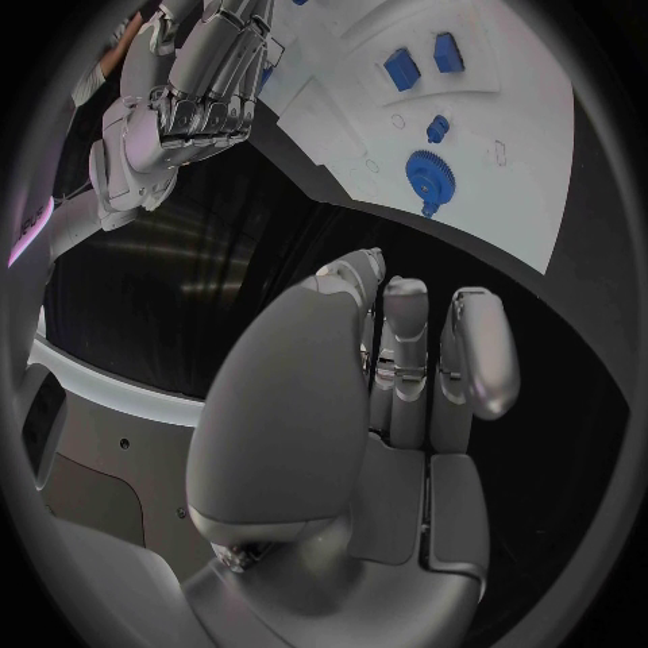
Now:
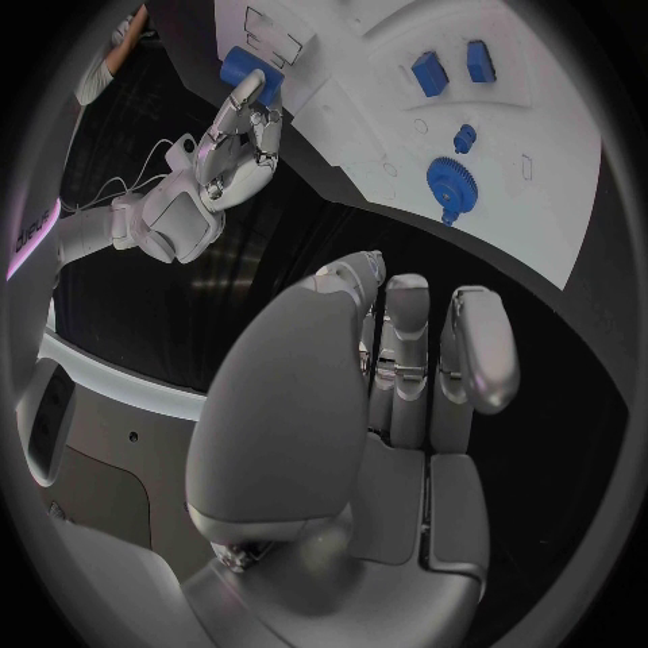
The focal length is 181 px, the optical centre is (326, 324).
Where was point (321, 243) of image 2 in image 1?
[310, 244]
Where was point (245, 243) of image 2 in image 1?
[233, 246]
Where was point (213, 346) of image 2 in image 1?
[204, 350]
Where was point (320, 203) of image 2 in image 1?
[308, 204]
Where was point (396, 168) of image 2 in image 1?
[377, 164]
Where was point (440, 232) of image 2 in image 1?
[423, 226]
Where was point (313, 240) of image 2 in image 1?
[302, 242]
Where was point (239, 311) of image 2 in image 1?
[229, 313]
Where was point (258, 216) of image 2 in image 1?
[247, 218]
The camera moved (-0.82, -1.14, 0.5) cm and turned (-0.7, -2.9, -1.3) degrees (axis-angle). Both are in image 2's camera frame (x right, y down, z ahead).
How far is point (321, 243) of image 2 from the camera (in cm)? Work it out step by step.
Same point in image 1: (310, 244)
Lens distortion: too large to triangulate
Depth ≈ 85.7 cm
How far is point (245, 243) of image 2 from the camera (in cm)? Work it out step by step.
Same point in image 1: (233, 246)
Lens distortion: too large to triangulate
Depth ≈ 85.5 cm
